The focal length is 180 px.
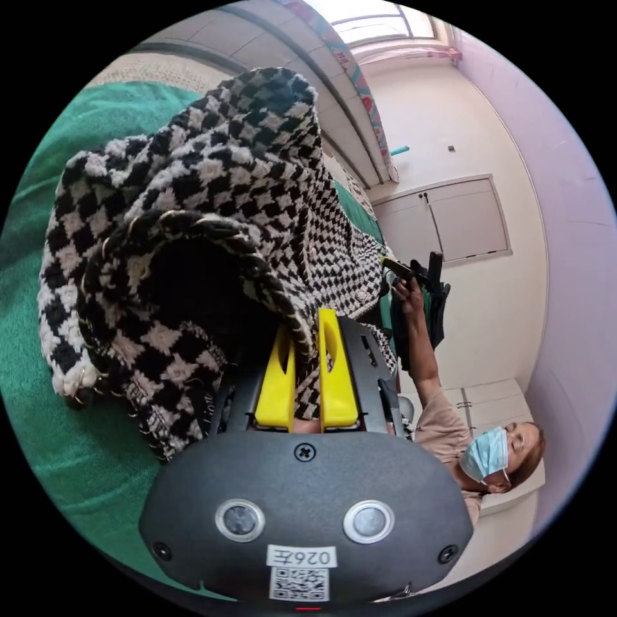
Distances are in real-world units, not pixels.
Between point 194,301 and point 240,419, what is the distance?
7.1 cm

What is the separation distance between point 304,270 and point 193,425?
0.185 metres

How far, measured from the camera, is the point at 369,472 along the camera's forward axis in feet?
0.129

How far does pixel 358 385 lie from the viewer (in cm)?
7.3

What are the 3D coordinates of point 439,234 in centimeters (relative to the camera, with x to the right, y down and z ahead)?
(161.8, -100.0, 181.4)

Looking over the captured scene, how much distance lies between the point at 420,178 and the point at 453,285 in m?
1.435

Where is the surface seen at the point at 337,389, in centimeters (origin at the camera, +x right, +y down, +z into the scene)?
(1.1, 3.2, 7.3)

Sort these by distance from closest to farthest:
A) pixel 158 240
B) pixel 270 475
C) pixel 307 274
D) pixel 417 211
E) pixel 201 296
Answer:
pixel 270 475 < pixel 158 240 < pixel 201 296 < pixel 307 274 < pixel 417 211

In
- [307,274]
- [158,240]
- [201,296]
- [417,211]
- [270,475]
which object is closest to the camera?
[270,475]

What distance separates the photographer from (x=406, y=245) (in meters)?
2.073

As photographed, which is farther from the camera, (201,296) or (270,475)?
(201,296)

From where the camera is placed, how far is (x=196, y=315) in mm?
94

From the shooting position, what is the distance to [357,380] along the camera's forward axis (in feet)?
0.246

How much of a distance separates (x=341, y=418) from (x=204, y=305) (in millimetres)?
95

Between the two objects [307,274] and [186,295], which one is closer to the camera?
[186,295]

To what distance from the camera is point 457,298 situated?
1.890m

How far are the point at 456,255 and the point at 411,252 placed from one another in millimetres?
600

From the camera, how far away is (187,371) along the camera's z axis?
0.280 feet

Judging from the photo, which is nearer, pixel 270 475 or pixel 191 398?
pixel 270 475

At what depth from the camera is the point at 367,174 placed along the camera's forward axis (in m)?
1.599

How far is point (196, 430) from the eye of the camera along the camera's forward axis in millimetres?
83

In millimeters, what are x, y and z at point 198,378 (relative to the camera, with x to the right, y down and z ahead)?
(-66, 37, 90)

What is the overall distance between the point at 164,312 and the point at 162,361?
2.7cm
